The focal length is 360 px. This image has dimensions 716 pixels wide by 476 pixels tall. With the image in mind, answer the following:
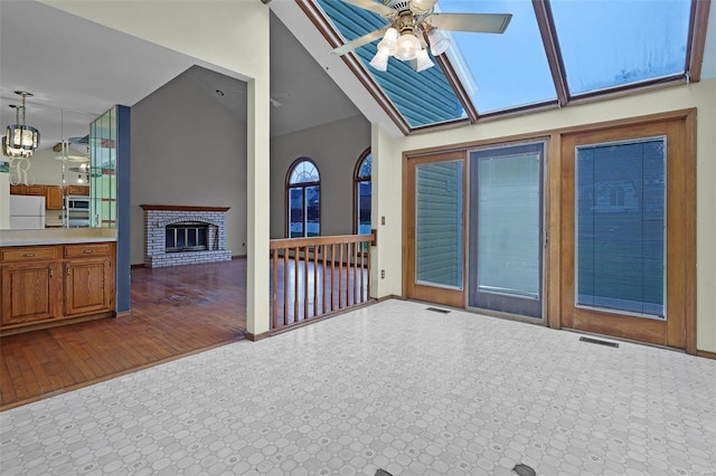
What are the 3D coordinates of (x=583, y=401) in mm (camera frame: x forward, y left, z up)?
(2215, -1397, -1015)

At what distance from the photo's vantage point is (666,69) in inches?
120

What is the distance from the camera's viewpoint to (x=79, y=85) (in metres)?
3.44

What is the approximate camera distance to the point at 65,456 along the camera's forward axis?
170 centimetres

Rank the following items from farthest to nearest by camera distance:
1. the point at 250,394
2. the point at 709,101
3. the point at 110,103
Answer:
1. the point at 110,103
2. the point at 709,101
3. the point at 250,394

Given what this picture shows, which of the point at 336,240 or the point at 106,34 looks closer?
the point at 106,34

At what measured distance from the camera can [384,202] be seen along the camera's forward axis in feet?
15.8

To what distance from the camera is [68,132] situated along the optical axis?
443 cm

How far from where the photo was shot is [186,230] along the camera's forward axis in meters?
8.99

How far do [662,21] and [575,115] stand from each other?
3.05ft

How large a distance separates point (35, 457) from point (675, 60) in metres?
5.00

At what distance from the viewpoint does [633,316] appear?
330 cm

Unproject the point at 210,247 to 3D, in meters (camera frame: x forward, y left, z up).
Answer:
(9.36, 3.85, -0.25)

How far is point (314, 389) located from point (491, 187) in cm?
305

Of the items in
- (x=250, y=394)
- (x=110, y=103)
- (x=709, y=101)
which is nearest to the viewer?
(x=250, y=394)

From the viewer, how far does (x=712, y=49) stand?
2.61m

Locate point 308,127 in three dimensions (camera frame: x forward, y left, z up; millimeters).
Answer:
(9453, 1316, 2914)

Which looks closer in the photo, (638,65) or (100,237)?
(638,65)

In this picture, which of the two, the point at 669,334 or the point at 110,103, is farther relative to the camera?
the point at 110,103

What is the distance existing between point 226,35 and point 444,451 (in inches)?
136

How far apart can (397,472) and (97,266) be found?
387 centimetres

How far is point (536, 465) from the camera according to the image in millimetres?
1646

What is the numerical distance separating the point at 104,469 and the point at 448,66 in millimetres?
3943
